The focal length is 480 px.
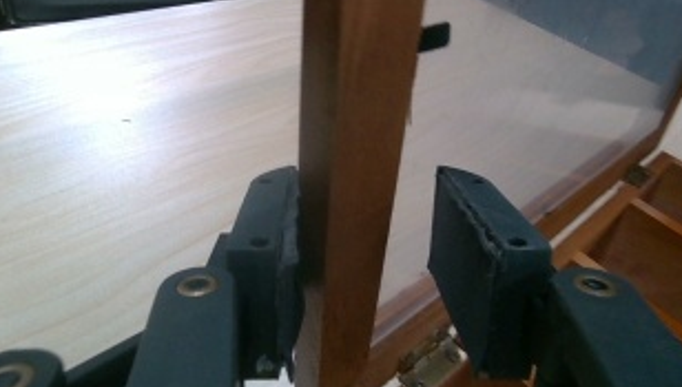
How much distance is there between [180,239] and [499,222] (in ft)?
0.576

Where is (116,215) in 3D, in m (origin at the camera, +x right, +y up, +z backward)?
(-0.107, -0.011, -0.225)

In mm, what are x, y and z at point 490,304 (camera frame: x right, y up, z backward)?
(23, -17, -75)

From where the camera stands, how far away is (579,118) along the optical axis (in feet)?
0.591

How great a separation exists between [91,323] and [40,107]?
0.152 metres

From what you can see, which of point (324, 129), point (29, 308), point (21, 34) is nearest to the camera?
point (324, 129)

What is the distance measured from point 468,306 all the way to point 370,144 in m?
0.032

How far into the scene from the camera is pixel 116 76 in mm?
307

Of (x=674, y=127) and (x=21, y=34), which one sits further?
(x=674, y=127)

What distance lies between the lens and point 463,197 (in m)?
0.088

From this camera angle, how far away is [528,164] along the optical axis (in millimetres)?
165

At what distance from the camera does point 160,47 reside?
34.5cm

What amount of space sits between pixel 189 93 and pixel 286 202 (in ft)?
0.820

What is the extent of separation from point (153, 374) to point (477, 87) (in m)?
0.084

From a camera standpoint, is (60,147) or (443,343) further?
(60,147)

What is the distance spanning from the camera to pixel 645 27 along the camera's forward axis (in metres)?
0.185

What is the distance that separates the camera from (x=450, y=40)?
0.296 feet

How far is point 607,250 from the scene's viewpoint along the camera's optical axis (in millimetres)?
243

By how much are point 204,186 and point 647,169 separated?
0.234 m

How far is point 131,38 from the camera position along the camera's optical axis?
34.5 cm

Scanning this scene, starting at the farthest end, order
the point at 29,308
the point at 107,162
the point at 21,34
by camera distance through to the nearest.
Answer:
the point at 21,34 > the point at 107,162 > the point at 29,308

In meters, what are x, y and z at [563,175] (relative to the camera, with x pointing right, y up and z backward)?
(0.088, 0.007, -0.193)

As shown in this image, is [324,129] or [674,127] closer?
[324,129]
